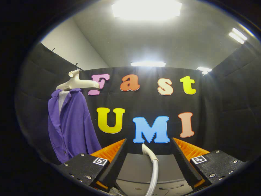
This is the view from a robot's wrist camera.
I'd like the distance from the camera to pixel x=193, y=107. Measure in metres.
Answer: Roughly 0.738 m.
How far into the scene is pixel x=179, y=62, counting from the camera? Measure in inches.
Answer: Roughly 97.5 in.
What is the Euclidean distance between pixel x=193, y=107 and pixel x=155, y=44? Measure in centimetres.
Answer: Roughly 211.1 cm.
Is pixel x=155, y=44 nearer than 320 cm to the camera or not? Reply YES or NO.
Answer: YES.
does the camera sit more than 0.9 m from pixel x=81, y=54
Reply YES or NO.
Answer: YES.
